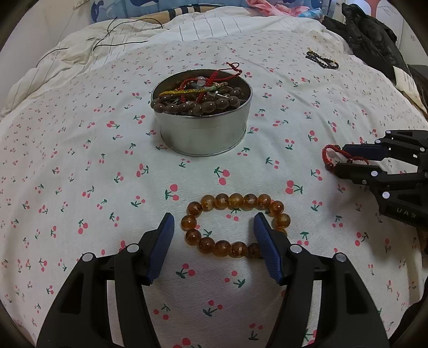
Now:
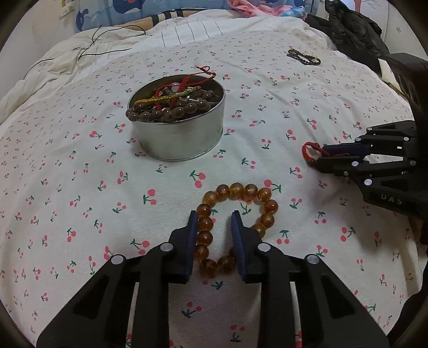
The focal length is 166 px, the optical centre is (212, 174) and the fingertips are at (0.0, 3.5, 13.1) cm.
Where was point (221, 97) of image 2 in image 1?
[249, 95]
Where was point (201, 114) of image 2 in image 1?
[231, 111]
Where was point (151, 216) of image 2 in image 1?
[172, 212]
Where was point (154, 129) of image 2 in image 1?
[181, 122]
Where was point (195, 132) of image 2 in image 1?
[221, 128]
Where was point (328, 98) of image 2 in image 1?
[346, 103]
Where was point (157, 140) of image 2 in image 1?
[181, 133]
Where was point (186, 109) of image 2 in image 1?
[218, 104]
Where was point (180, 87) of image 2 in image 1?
[208, 81]
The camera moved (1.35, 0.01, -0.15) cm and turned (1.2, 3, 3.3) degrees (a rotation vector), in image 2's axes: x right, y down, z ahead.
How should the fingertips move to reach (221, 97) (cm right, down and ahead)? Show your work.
Match in image 1: (249, 95)
Lens distortion: too large to triangulate
Depth by eye ≈ 14.5 cm
Right of the camera ≈ 0.8 cm
Down from the camera ≈ -7.3 cm
From the fingertips = (right, down, depth) − fingertips = (0.8, -7.3, 14.5) − (0.0, 3.5, 13.1) = (0.8, -10.8, 1.4) cm
Between the fingers? no
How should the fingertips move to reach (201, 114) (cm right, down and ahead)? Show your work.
Match in image 1: (231, 111)
Lens distortion: small
Without the rotation = (231, 111) rotated by (-1.2, -3, -3.3) degrees = (219, 114)
Disparity in x = 219 − 201 = 18 px
Pixels from centre = 219 − 212 = 7 px
Depth = (focal length × move right − pixels from centre × move ahead) / disparity = (166 × 1.35 − 7 × (-0.15)) / 18 = (224.1 − (-1.05)) / 18 = 225.15 / 18 = 12.5 cm
Right of the camera ≈ -0.9 cm
Down from the camera ≈ -4.7 cm
From the fingertips = (right, down, depth) − fingertips = (-0.9, -4.7, 12.5) − (0.0, 3.5, 13.1) = (-0.9, -8.2, -0.6) cm
Between the fingers? no
